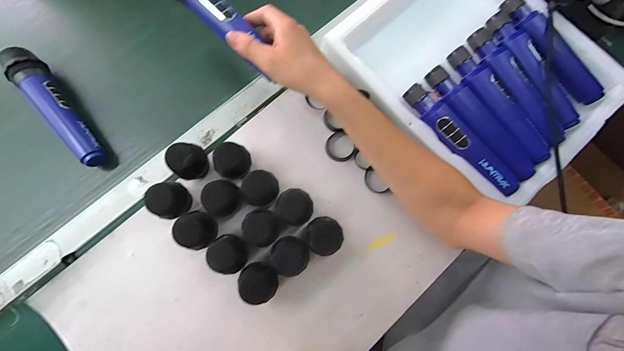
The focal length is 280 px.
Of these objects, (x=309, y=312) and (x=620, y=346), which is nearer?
(x=620, y=346)

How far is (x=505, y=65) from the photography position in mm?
384

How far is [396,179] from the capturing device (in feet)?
1.107

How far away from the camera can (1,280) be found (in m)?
0.363

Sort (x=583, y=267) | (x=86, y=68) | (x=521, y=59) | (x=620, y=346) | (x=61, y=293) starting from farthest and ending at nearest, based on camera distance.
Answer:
1. (x=86, y=68)
2. (x=521, y=59)
3. (x=61, y=293)
4. (x=583, y=267)
5. (x=620, y=346)

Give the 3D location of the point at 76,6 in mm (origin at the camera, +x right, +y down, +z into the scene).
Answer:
(-400, -288, 473)

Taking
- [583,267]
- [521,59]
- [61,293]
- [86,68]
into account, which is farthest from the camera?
[86,68]

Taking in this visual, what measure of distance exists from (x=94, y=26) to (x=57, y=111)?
0.643 ft

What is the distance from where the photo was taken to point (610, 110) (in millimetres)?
390

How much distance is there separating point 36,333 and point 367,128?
483 millimetres

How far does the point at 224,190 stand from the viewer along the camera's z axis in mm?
351

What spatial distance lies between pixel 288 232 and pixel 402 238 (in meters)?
0.161

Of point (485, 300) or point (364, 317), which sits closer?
point (364, 317)

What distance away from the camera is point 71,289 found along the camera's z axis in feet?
1.172

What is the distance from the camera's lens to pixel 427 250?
14.95 inches

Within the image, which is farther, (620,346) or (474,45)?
(474,45)

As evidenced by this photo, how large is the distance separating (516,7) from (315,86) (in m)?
0.348

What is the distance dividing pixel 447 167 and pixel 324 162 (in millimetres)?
163

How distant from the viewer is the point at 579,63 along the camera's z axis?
15.54 inches

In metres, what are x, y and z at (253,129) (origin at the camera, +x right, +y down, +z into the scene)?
(-0.087, -0.068, 0.412)

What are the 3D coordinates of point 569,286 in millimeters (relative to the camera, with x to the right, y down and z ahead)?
(229, 99, 246)

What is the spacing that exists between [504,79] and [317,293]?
1.271 ft

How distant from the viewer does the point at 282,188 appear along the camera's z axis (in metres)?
0.406
